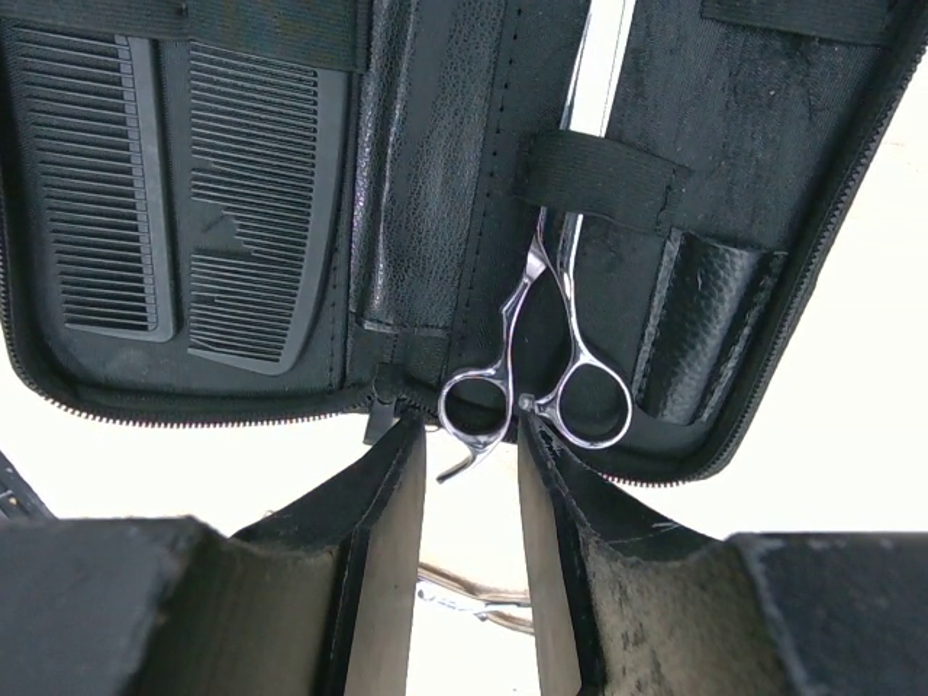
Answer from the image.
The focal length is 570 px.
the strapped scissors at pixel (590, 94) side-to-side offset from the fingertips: right: 29 millimetres
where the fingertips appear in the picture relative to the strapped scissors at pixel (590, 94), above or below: below
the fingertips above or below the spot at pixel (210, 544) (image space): above
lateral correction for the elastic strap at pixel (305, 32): left
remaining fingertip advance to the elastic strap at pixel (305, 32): 63 millimetres
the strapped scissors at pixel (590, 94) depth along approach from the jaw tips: 55 millimetres
